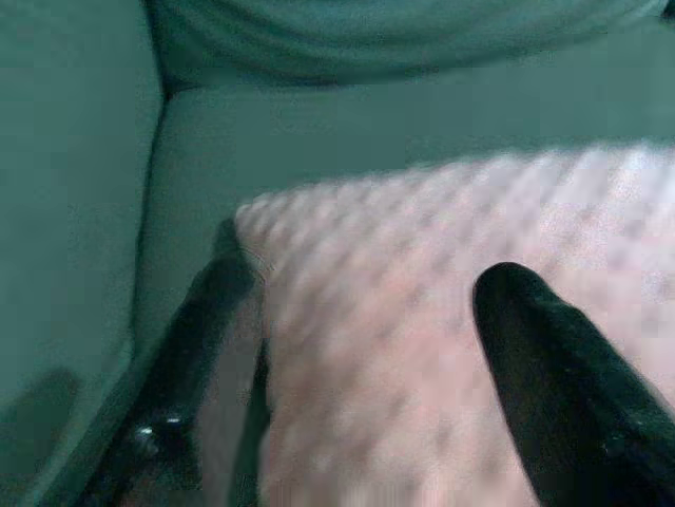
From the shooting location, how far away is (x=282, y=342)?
180mm

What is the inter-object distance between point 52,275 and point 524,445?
0.218 m

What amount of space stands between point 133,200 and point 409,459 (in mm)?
243

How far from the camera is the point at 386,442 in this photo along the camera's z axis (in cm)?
14.0

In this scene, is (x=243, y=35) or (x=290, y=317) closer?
(x=290, y=317)

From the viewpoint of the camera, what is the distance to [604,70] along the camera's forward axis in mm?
368

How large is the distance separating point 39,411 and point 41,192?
4.14 inches

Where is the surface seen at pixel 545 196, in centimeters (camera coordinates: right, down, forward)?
(8.9, -2.5, 18.7)

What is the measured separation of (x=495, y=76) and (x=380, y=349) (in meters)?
0.302

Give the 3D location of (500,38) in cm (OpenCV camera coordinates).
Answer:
(13.5, -18.4, 36.5)

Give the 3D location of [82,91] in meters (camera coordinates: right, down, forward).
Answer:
(-0.159, -0.099, 0.260)

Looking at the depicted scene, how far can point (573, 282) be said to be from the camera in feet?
0.528

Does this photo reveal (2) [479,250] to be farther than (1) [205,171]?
No

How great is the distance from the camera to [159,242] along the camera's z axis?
283mm

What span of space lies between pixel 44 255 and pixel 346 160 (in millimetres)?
195

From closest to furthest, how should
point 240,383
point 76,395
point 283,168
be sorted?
point 240,383 < point 76,395 < point 283,168

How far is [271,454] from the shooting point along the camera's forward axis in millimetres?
169

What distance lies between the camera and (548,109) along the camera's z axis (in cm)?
34.1

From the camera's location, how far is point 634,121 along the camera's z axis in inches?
13.11

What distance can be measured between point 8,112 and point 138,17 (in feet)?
0.527

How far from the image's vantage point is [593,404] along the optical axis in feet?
0.202

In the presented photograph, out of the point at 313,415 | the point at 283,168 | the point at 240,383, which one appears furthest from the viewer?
the point at 283,168

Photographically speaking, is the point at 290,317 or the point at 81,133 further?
the point at 81,133
